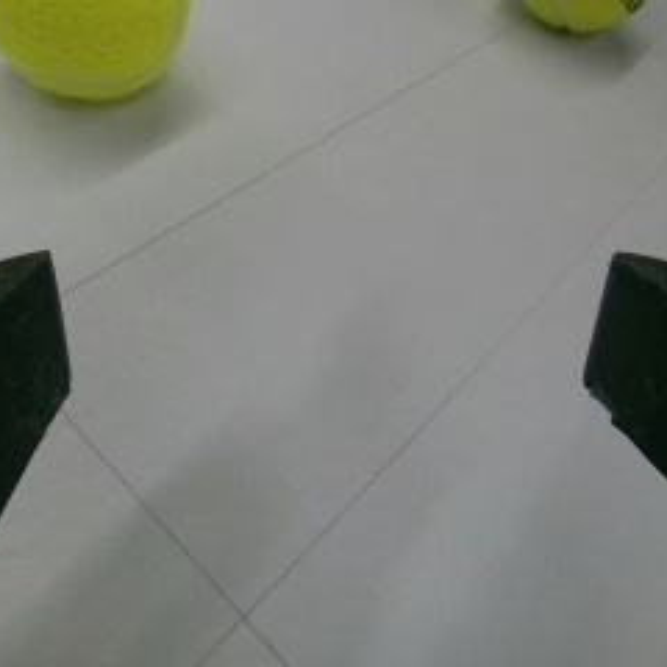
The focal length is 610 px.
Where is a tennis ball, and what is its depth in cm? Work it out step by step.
Pixel: (90, 48)
Edges: (1, 50), (176, 50)
Apparent size = 176 − 1 = 175 px
True size ≈ 5.1 cm
Distance = focal length × true size ÷ apparent size = 610 × 5.1 ÷ 175 = 17.8 cm
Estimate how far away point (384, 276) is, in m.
0.18
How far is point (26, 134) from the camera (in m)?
0.19
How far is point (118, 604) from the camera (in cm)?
12.3
